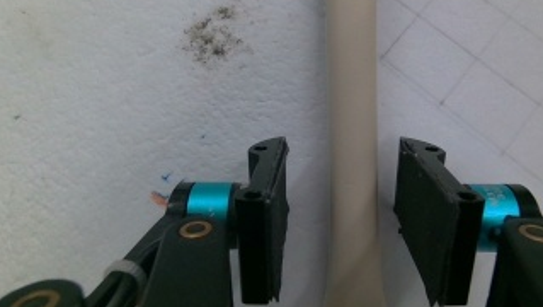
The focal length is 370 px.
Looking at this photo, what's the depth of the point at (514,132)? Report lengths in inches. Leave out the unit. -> 4
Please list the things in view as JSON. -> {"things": ["black gripper jaws", "blue fittings", "beige bar", "textured white surface", "pale tiles", "dark speckled patch"]}
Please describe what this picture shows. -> The picture shows two black gripper jaws with blue fittings positioned on either side of a long beige bar, with a textured white surface and pale tiles behind them.
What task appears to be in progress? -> Possibly grasping a beige bar
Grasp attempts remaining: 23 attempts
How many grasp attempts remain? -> There are 23 attempts remaining.
